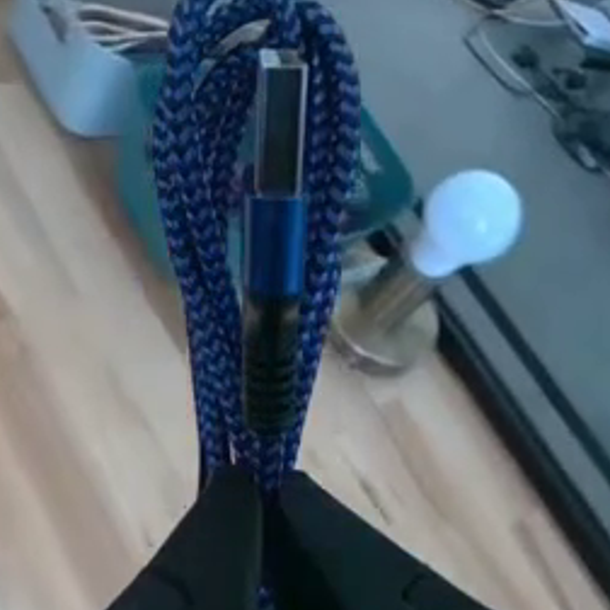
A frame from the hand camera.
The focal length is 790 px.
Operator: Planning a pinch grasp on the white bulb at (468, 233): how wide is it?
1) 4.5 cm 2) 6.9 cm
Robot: 2
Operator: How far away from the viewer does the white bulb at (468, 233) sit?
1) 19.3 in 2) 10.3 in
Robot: 1
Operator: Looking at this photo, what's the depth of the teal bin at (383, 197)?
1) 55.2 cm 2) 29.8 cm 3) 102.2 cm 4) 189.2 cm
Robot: 1
